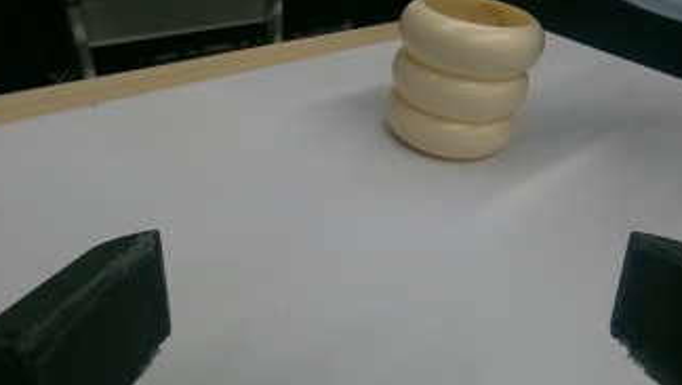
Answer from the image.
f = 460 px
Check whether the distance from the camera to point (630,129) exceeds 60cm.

No.

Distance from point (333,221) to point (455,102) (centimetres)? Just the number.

12.1

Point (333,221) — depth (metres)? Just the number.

0.281

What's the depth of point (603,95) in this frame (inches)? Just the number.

19.2

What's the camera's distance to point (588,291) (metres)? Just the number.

0.255

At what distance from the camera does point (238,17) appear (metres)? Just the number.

1.796

